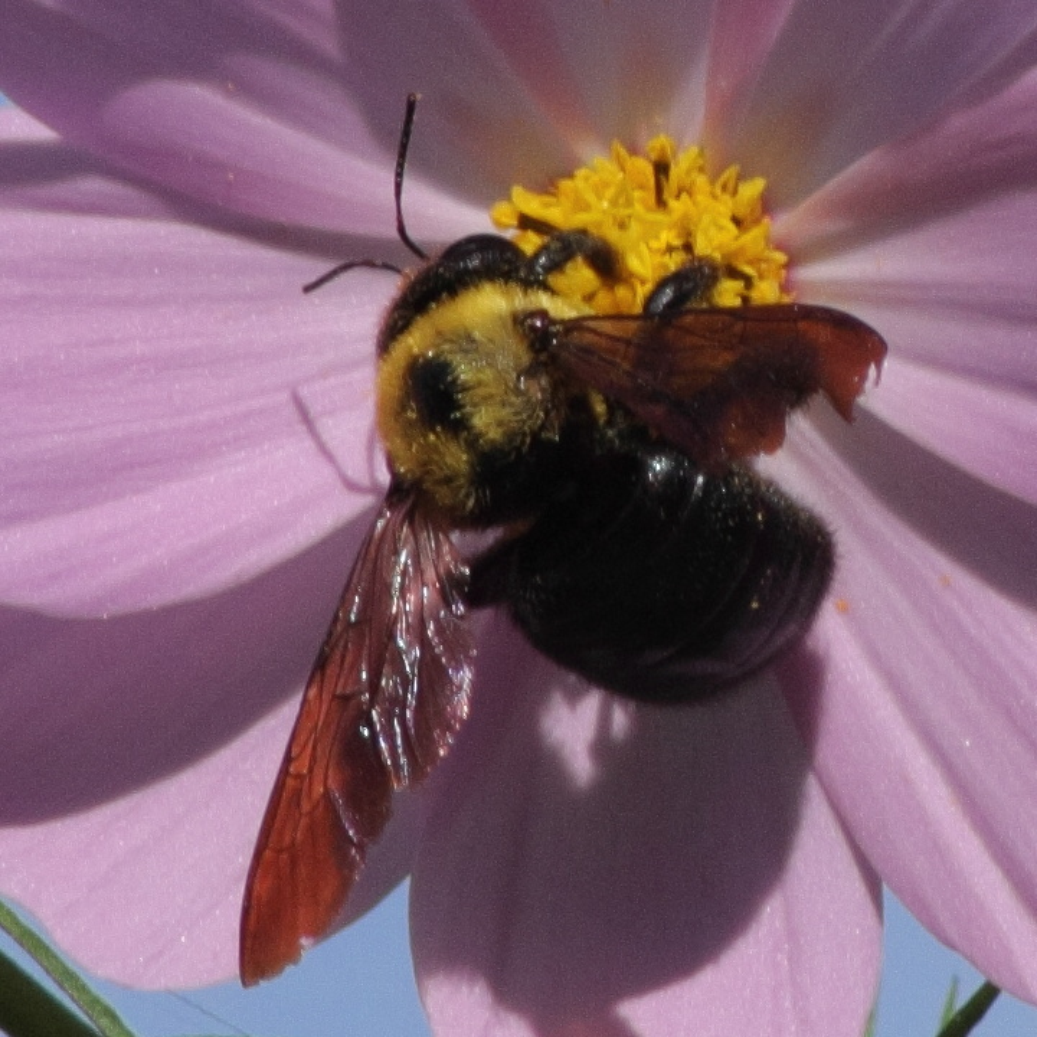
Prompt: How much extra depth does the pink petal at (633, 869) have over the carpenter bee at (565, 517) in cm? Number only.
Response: 2.2

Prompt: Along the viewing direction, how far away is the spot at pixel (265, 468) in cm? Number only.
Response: 13.9

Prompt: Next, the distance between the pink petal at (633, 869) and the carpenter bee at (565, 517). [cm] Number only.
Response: 2.6

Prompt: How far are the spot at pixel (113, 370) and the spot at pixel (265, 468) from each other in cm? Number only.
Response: 0.7

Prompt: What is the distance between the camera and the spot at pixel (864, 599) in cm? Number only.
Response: 14.0

